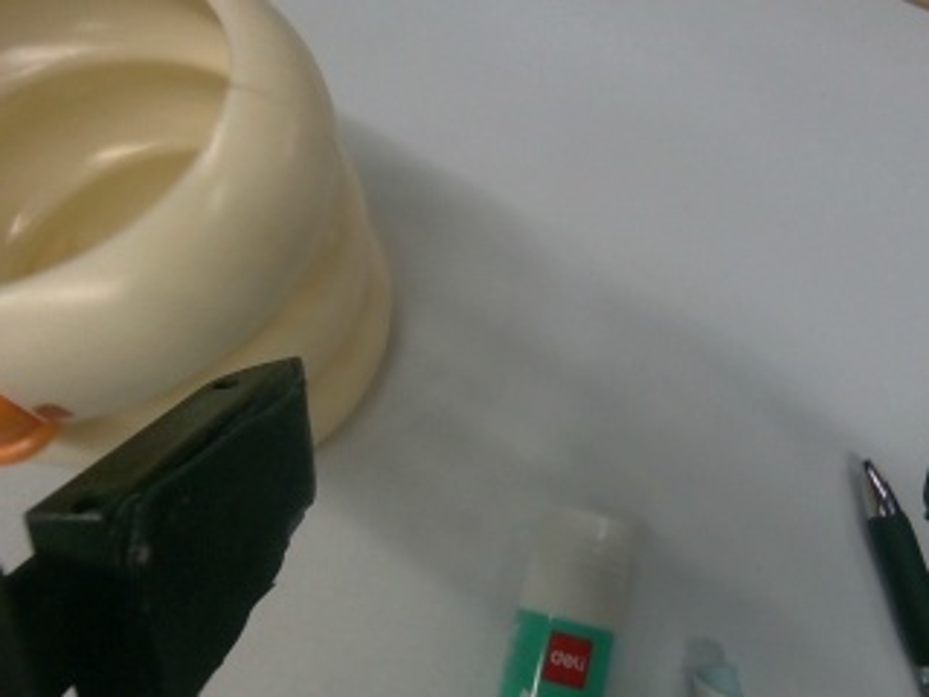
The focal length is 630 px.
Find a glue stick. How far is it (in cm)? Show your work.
Location: (579, 576)
Endpoints: (520, 597), (619, 622)
Span in the image = √((619 − 520)² + (622 − 597)²) = 102 px
Actual span ≈ 2.5 cm
Distance = focal length × actual span / span in the image = 630 × 2.5 / 102 = 15.4 cm
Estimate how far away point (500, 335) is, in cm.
19.9
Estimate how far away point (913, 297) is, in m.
0.21
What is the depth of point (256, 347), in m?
0.12
